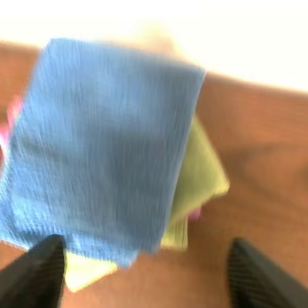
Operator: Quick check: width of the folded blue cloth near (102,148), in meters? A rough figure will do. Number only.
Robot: 0.11
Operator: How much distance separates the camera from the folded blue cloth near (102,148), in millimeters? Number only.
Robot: 202
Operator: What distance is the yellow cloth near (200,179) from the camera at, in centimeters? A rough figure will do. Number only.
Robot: 22
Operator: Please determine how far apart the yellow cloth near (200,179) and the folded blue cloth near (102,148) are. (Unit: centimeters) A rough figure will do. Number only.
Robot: 8
